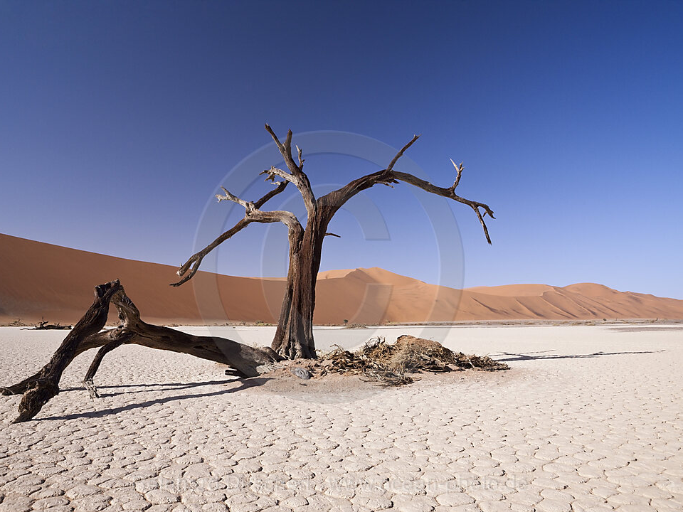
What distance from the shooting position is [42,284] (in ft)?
111

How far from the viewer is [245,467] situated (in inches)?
124

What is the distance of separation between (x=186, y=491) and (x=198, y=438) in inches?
49.5

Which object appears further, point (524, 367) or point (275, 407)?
point (524, 367)

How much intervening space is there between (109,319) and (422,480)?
30800 mm

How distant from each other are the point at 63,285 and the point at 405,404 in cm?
4018

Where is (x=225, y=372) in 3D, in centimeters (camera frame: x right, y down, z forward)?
(-247, 247, 810)

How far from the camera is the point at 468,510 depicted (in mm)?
2491

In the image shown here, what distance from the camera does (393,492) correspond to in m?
2.75

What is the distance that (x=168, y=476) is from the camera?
2942mm

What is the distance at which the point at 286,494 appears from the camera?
8.81ft

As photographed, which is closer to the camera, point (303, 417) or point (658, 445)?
point (658, 445)

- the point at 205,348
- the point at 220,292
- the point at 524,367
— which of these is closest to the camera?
the point at 205,348

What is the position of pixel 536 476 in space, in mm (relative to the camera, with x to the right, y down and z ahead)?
(1510, 1715, 3059)

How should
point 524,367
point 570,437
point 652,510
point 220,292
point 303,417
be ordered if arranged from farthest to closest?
point 220,292 → point 524,367 → point 303,417 → point 570,437 → point 652,510

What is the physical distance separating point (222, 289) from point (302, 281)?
150 feet

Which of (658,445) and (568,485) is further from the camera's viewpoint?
(658,445)

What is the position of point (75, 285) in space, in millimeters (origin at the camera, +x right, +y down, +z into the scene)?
(-25590, 2863, 36316)

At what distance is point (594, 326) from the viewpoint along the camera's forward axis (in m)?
31.7

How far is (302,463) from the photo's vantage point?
328 centimetres

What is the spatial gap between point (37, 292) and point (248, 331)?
22.6 metres

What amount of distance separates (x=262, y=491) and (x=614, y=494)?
245cm

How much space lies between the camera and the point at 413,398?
233 inches
